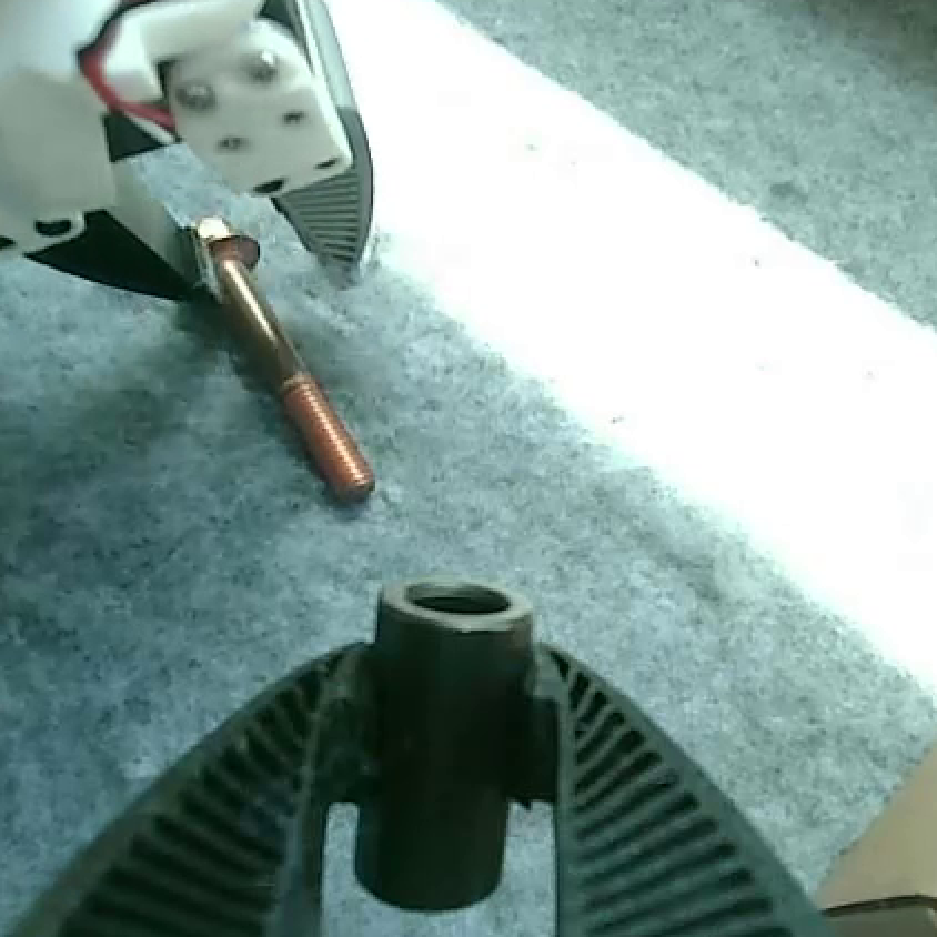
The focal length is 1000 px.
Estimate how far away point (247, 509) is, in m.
0.217
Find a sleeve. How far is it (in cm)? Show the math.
Location: (451, 782)
Edges: (439, 911), (478, 582)
Span in the image = sqrt((478 - 439)**2 + (911 - 582)**2) = 331 px
Real span ~ 4.2 cm
Distance from the camera = focal length * real span / span in the image = 1000 * 4.2 / 331 = 12.7 cm
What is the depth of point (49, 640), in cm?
19.7
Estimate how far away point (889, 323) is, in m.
0.273
